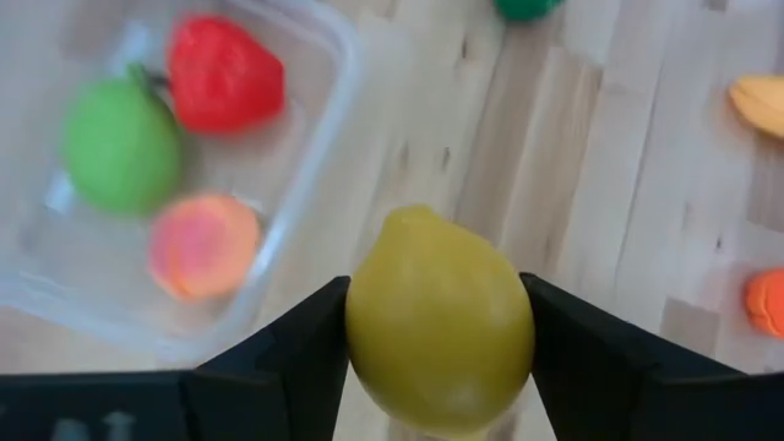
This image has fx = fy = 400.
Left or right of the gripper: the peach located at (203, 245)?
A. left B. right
A
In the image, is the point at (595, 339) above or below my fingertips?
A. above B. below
B
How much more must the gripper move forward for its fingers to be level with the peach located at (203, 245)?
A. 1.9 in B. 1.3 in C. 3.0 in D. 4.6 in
C
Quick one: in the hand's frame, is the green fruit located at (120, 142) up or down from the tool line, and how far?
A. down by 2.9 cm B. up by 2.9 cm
B
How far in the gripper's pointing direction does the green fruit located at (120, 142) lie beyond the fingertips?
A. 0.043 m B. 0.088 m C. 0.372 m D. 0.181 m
B
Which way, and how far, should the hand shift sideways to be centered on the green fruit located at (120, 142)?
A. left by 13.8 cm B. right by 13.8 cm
A
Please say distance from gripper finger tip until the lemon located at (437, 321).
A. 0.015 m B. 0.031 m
B
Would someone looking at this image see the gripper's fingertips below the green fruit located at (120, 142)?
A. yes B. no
A
